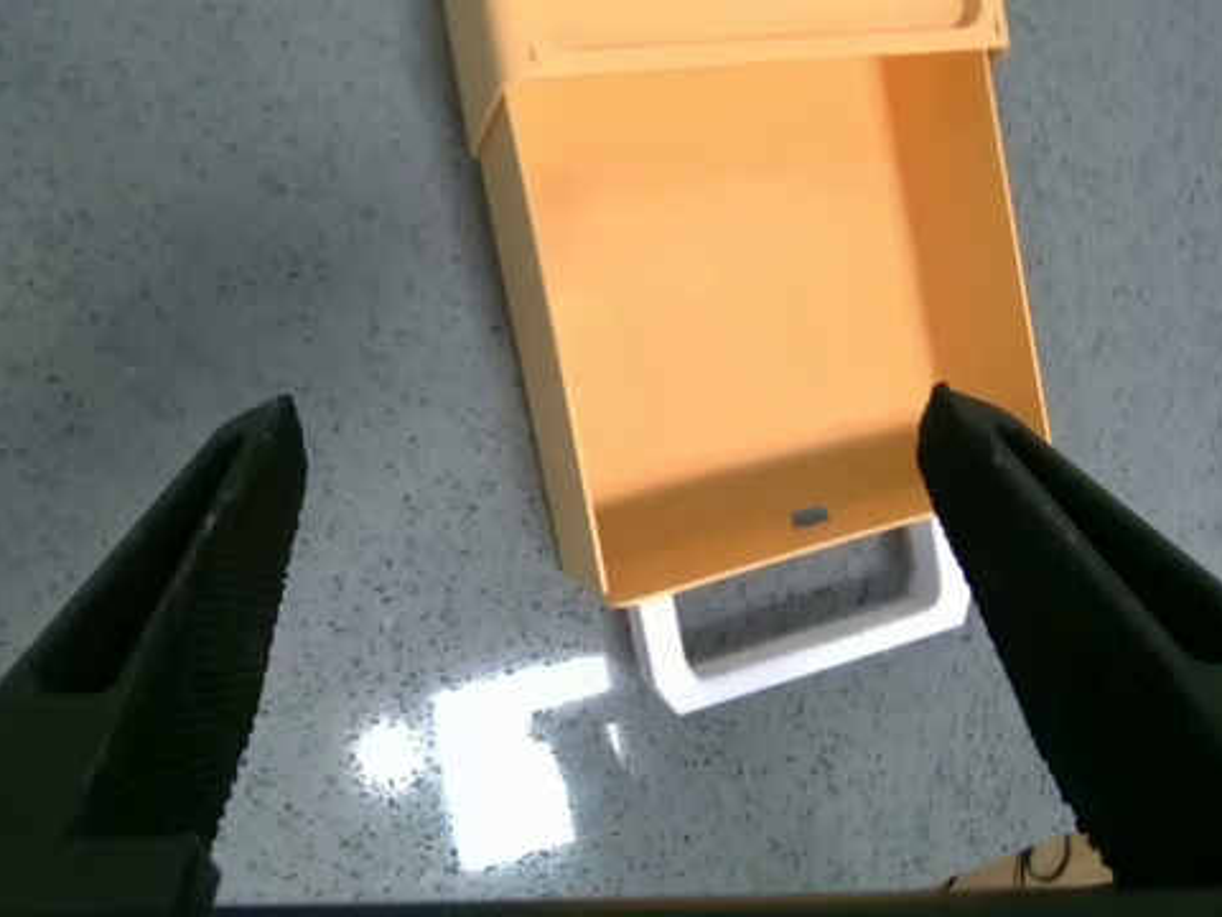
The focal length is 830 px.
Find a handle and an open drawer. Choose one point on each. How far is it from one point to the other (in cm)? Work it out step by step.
Handle: pixel (798, 645), depth ≈ 33.1 cm
Open drawer: pixel (770, 281), depth ≈ 35.7 cm
Gap across the image ≈ 15.2 cm
Depth gap = 35.7 − 33.1 = 2.6 cm
Total distance = √(gap across the image² + depth gap²) = √(15.2² + 2.6²) = 15.4 cm
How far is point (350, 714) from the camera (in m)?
0.316
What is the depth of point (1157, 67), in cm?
41.5
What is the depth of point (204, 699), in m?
0.086
